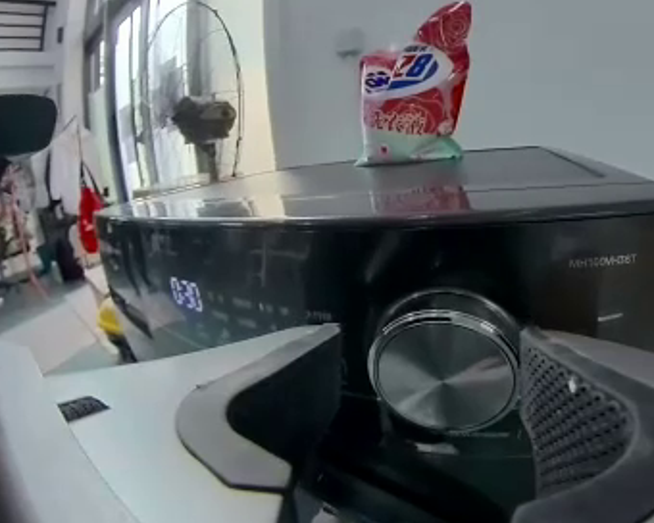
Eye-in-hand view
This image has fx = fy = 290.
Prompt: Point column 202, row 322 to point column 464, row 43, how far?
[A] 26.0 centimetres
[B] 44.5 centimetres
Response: B

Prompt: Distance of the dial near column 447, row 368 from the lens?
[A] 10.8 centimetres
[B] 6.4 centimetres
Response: A

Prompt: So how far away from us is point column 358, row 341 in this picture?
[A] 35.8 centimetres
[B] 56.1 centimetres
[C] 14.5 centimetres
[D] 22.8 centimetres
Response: C

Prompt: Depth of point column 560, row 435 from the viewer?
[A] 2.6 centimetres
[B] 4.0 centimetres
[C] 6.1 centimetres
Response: C

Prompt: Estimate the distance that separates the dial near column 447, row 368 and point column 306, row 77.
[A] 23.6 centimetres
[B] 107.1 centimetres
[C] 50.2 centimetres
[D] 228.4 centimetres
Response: B

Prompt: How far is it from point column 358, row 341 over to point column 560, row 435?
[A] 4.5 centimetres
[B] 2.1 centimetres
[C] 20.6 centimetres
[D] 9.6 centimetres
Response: D

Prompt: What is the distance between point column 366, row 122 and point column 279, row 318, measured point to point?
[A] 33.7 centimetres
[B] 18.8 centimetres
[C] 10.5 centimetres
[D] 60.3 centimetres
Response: A

